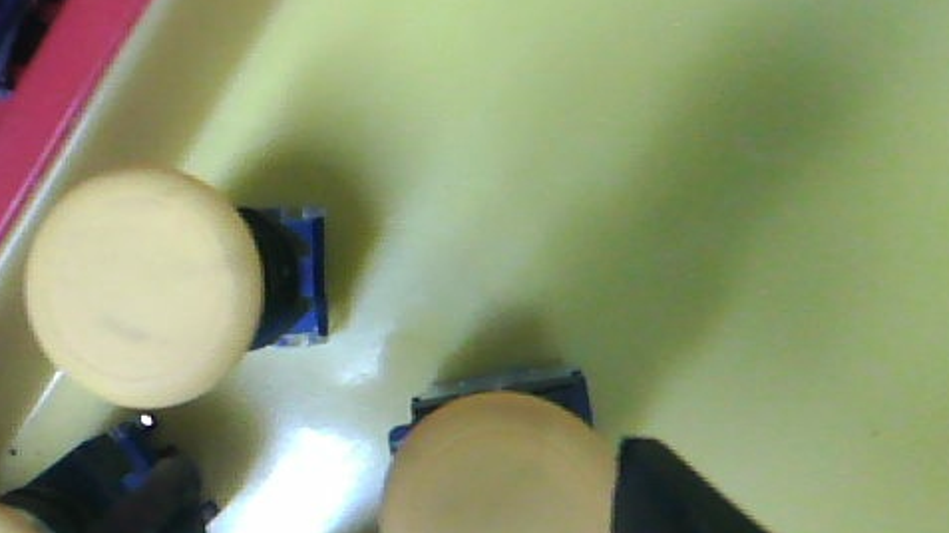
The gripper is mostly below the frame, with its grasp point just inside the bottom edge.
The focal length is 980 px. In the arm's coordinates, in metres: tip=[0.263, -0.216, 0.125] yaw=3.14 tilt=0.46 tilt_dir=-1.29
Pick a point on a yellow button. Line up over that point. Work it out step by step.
Yellow button: at (496, 508)
Spot straight below the gripper: (457, 478)
Gap right in the picture ≈ 0.006 m
Gap up in the picture ≈ -0.004 m
Picture right, in the arm's axes = (cos(yaw), sin(yaw)) = (cos(3.14), sin(3.14)) = (-1.000, 0.002)
Picture up, in the arm's axes = (-sin(yaw), cos(yaw)) = (-0.002, -1.000)
Move = gap right × picture right + gap up × picture up = 0.006 × (-1.000, 0.002) + (-0.004) × (-0.002, -1.000) = (-0.006, 0.004) m
Target = tip + move = (0.263, -0.216) + (-0.006, 0.004) = (0.257, -0.212) m
Length of the move = √((-0.006)² + 0.004²) = 0.007 m
Lined up before moving (within 0.02 m)? 0.007 < 0.02, so yes
